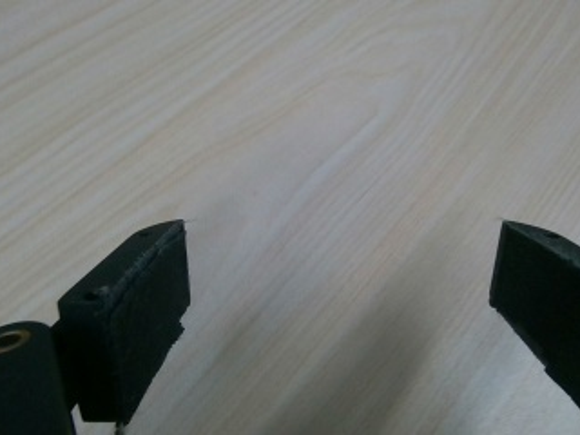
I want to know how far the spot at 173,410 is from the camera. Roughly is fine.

around 119 millimeters

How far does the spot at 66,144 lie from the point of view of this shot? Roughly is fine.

around 161 millimeters

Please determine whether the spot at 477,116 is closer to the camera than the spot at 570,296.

nope

